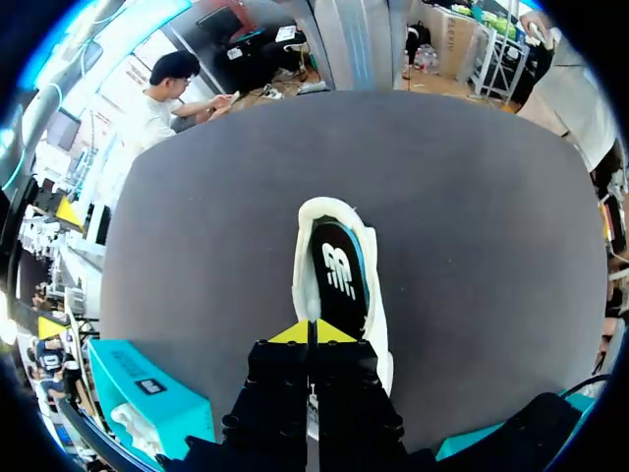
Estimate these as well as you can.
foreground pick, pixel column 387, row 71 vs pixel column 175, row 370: pixel column 175, row 370
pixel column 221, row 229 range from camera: 34.3 cm
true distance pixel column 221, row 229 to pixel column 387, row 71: 74.2 cm
